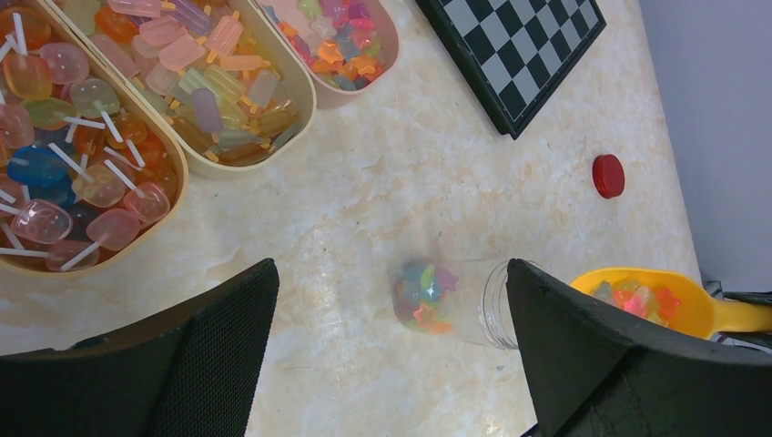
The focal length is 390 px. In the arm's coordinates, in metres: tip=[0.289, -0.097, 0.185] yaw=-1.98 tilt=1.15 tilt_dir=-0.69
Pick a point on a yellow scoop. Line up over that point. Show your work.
Yellow scoop: pixel (705, 316)
Going straight down, the gripper lands at: (270, 284)
Gap right in the image: about 0.264 m
Gap up in the image: about -0.024 m
Image right, in the arm's axes = (cos(yaw), sin(yaw)) = (cos(-1.98), sin(-1.98)) = (-0.398, -0.917)
Image up, in the arm's axes = (-sin(yaw), cos(yaw)) = (0.917, -0.398)
Move = gap right * image right + gap up * image up = 0.264 * (-0.398, -0.917) + (-0.024) * (0.917, -0.398) = (-0.127, -0.233) m
New position = tip + move = (0.289, -0.097) + (-0.127, -0.233) = (0.162, -0.330) m
Distance to move = sqrt((-0.127)^2 + (-0.233)^2) = 0.265 m
Lined up before moving (within 0.02 m)? 0.265 >= 0.02, so no
